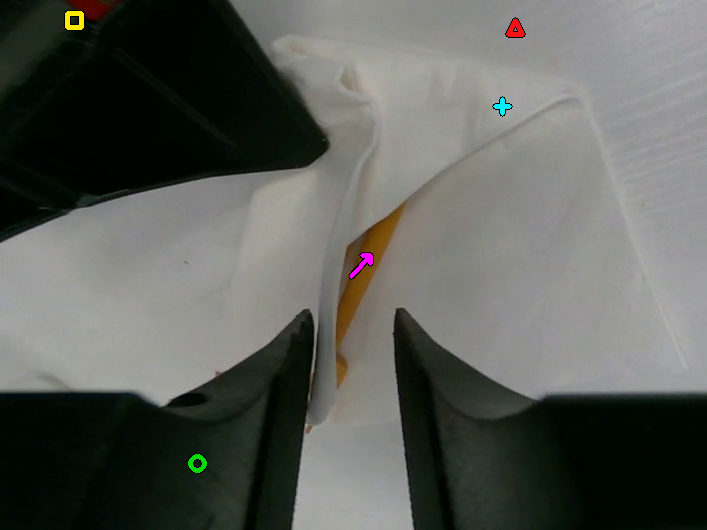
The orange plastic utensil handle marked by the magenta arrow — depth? 0.173 m
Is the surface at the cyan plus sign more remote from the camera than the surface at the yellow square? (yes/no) yes
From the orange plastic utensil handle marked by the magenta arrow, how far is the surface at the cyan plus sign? 0.072 m
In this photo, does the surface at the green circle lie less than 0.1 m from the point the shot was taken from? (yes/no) yes
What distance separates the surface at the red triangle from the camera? 0.123 m
